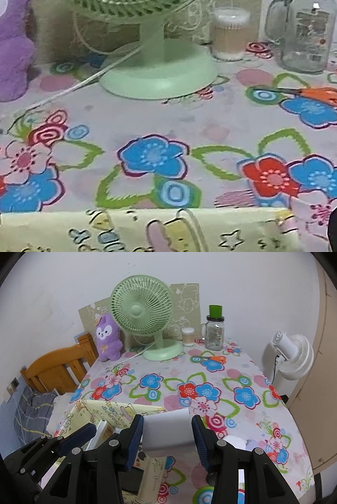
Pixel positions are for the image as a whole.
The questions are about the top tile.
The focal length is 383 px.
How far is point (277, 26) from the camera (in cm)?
55.6
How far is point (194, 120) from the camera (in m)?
0.452
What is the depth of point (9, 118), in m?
0.449
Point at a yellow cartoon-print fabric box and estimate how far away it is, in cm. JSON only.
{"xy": [109, 240], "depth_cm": 21.1}
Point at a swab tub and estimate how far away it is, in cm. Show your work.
Pixel: (230, 33)
Endpoints: (209, 34), (252, 34)
Span in pixels = 252 - 209 = 43 px
Physical span ≈ 6.7 cm
Depth = focal length · physical span / span in pixels = 383 · 6.7 / 43 = 59.7 cm
